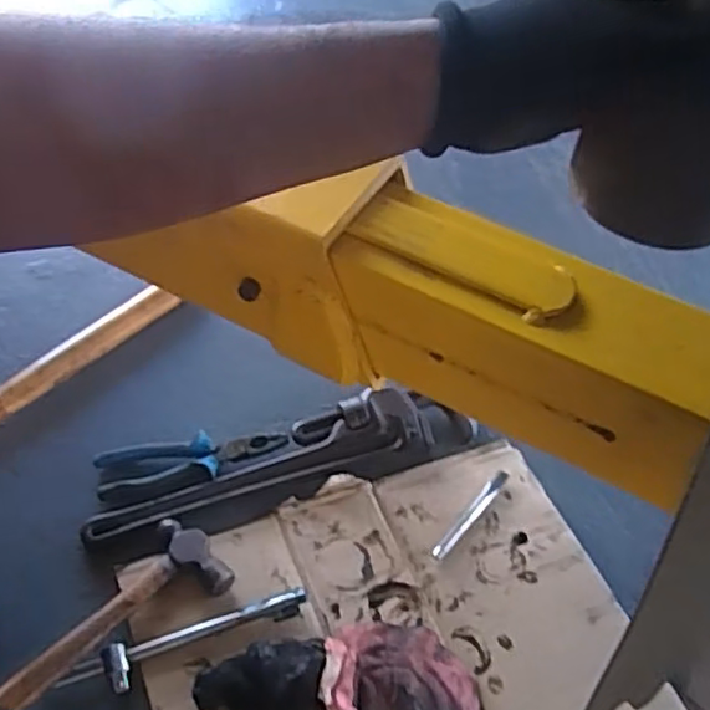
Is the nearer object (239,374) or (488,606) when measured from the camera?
(488,606)

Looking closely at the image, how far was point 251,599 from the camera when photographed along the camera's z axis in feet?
2.335

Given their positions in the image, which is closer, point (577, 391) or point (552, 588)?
point (577, 391)

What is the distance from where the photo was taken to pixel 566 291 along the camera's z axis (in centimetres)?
42.5

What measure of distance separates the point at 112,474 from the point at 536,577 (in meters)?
0.438

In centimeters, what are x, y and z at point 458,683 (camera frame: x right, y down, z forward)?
(9.3, 29.5, 68.6)

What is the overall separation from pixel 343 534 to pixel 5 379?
0.412 m

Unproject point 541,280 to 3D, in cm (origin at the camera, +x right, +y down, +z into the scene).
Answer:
(10.1, -4.0, 42.8)

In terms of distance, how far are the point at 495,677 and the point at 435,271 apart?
0.442m

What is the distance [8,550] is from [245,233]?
0.473 m

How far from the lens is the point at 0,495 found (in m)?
0.757

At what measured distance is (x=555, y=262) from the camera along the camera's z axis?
0.437 metres

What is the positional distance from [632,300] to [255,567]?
0.465 meters

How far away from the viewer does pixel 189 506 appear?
0.763 metres

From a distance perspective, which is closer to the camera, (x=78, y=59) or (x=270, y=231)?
(x=78, y=59)

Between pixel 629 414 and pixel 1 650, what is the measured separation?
57.8cm

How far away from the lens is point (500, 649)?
71.3cm

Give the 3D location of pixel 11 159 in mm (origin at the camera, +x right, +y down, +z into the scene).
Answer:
(-143, -81, 318)

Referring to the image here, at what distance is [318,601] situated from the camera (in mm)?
728

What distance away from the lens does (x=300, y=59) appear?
0.325 m

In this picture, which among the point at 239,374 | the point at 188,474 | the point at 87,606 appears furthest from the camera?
the point at 239,374

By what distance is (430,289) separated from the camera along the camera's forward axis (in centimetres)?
42.2

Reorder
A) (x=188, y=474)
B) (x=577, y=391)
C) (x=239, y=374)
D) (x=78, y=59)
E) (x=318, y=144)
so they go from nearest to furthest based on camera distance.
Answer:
(x=78, y=59) < (x=318, y=144) < (x=577, y=391) < (x=188, y=474) < (x=239, y=374)
